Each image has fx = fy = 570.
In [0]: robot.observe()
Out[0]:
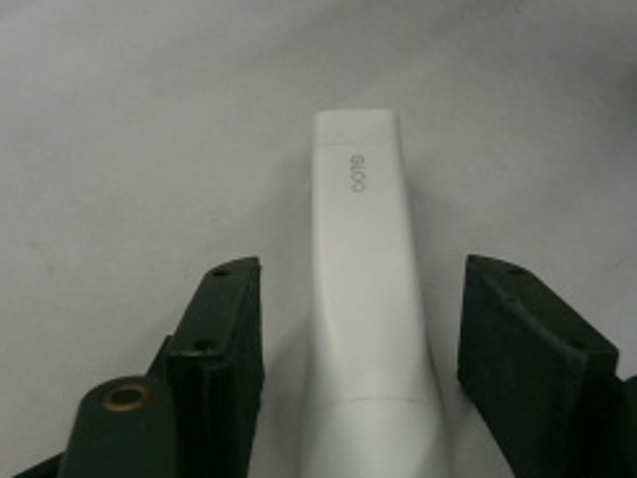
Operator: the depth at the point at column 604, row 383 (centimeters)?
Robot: 6.8 cm
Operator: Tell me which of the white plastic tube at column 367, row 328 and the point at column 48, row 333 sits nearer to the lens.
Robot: the white plastic tube at column 367, row 328
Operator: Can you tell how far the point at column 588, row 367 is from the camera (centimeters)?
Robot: 6.7 cm
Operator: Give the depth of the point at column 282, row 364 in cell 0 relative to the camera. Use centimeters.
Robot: 11.8 cm
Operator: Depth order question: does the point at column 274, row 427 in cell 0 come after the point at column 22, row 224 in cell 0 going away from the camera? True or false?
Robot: false
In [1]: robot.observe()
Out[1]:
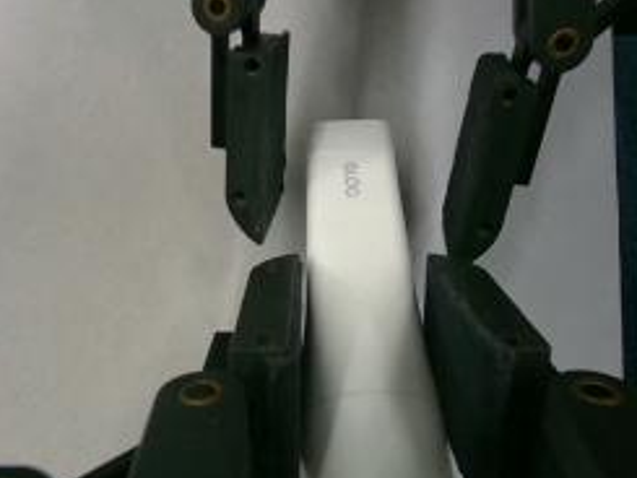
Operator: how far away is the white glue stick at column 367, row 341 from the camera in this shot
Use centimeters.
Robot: 7.8 cm
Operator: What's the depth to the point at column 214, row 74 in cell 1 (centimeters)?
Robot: 11.8 cm
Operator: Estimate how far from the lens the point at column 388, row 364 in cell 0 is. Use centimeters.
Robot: 9.1 cm
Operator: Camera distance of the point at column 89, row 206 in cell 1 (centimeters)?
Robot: 15.7 cm
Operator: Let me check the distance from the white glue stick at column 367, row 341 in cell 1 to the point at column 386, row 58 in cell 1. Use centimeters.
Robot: 11.4 cm
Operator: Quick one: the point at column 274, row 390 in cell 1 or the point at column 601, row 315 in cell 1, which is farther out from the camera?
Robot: the point at column 601, row 315 in cell 1
